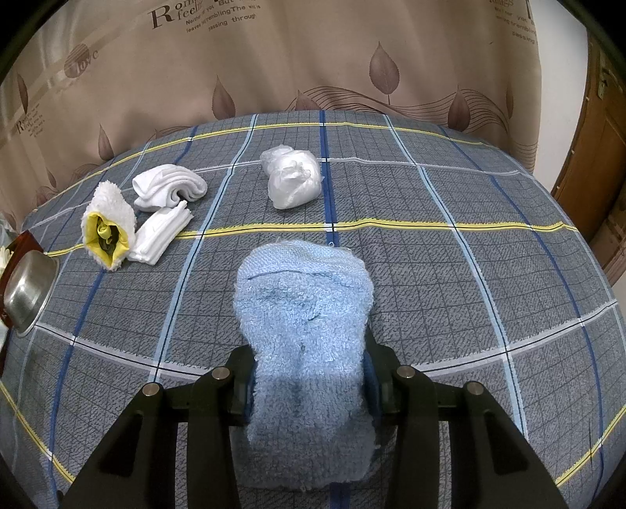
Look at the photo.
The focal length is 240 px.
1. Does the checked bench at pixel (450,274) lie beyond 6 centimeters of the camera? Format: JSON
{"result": true}
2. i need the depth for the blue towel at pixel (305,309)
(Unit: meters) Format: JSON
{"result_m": 0.099}
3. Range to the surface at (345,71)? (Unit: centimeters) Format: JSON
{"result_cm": 28.5}
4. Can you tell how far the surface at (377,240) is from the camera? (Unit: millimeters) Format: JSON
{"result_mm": 166}
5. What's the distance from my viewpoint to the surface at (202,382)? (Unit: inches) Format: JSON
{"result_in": 2.7}
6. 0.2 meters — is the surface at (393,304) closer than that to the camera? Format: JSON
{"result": true}
